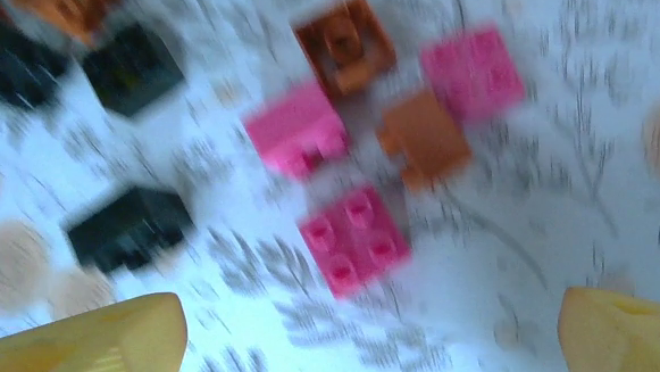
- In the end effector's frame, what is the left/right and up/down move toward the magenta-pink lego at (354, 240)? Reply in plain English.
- To center the magenta-pink lego at (354, 240) on the tool axis, the gripper moves 5 millimeters left and 26 millimeters down.
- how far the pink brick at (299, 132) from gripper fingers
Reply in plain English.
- Distance from the claw tips to the pink brick at (299, 132) is estimated at 80 millimeters.
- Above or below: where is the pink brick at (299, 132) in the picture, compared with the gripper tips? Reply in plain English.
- The pink brick at (299, 132) appears above the gripper tips in the picture.
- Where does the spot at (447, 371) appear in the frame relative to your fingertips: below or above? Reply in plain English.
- The spot at (447, 371) appears below the fingertips in the frame.
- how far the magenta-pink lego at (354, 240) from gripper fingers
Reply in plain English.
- Distance from the claw tips to the magenta-pink lego at (354, 240) is estimated at 64 millimeters.
